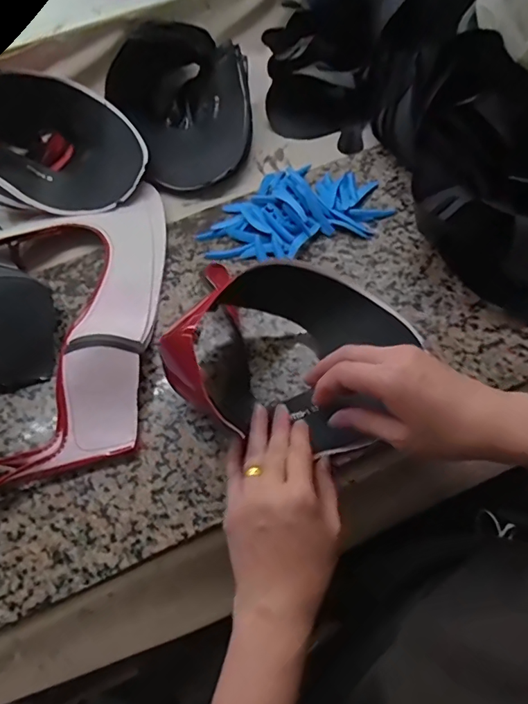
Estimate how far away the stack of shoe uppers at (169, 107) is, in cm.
59.5
